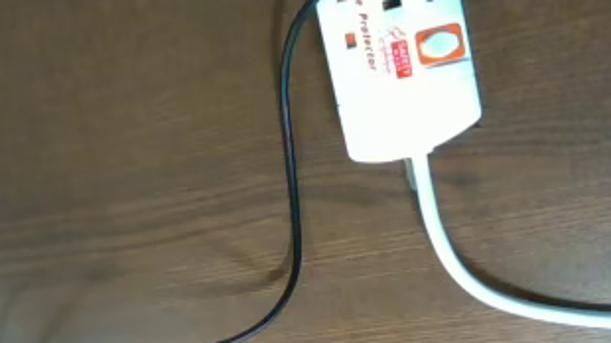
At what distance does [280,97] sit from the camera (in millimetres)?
345

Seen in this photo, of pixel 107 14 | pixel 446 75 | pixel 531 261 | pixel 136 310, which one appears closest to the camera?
pixel 446 75

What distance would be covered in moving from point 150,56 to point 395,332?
0.206 m

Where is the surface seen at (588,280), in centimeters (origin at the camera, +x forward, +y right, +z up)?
(32.4, 14.1, -5.5)

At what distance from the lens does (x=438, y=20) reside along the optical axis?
0.299 m

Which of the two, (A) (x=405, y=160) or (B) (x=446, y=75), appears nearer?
(B) (x=446, y=75)

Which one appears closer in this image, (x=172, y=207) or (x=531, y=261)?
(x=531, y=261)

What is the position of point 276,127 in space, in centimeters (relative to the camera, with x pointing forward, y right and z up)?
(35.0, -1.6, 2.4)

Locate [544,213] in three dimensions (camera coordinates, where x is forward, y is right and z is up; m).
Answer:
(0.324, 0.119, -0.021)

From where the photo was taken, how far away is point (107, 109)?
0.372 metres

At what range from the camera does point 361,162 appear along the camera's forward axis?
341 millimetres

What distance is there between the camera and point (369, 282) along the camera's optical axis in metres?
0.352

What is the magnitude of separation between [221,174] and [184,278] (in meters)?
0.069

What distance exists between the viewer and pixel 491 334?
1.115 feet

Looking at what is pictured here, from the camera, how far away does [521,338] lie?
1.105 feet

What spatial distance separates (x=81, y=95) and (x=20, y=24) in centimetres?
5.7

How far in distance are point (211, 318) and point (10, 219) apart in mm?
147

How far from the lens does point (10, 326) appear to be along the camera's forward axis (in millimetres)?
415

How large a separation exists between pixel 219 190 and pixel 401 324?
125 mm

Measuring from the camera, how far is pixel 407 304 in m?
0.348

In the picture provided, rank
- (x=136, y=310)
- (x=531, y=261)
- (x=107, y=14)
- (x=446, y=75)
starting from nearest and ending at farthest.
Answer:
(x=446, y=75) → (x=531, y=261) → (x=107, y=14) → (x=136, y=310)

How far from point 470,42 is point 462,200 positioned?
0.079 m
